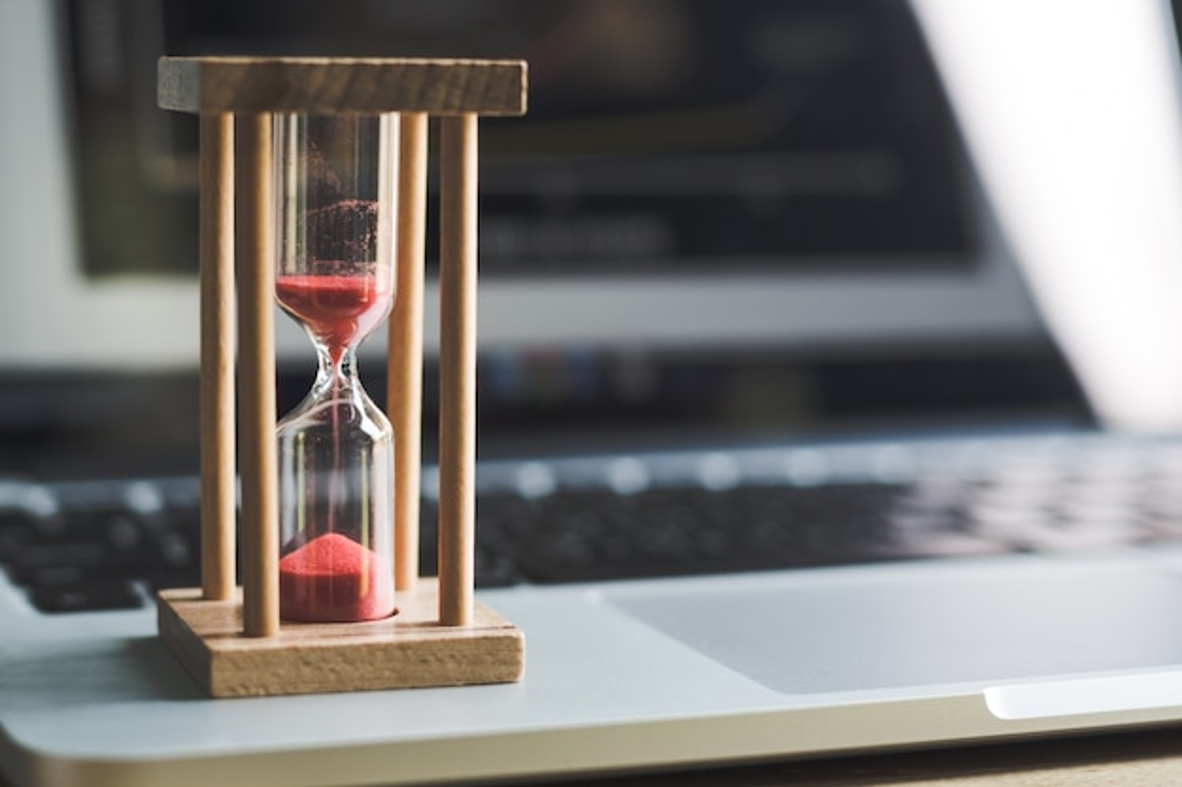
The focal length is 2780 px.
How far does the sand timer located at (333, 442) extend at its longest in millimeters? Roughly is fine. It's 101mm long.
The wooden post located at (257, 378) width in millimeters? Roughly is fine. About 5mm.
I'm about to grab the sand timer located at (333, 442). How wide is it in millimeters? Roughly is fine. Somewhere near 44mm.
